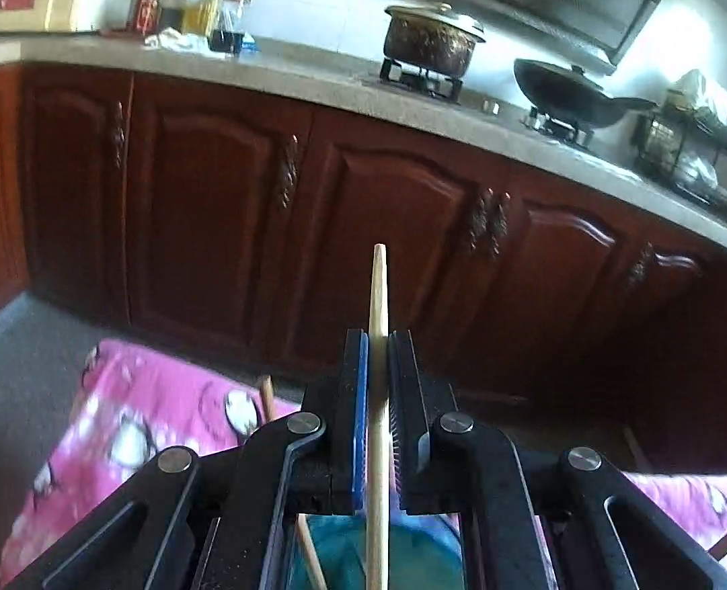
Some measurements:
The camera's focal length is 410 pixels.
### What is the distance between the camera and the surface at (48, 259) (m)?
about 0.924 m

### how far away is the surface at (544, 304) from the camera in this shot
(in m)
about 0.916 m

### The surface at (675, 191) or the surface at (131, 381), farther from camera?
the surface at (675, 191)

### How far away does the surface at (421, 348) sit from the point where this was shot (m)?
about 0.997 m

